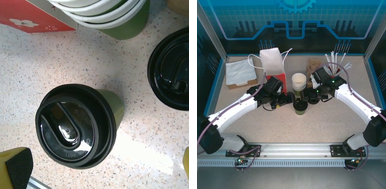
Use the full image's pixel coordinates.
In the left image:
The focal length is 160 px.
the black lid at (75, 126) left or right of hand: left
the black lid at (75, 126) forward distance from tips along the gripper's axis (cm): 5
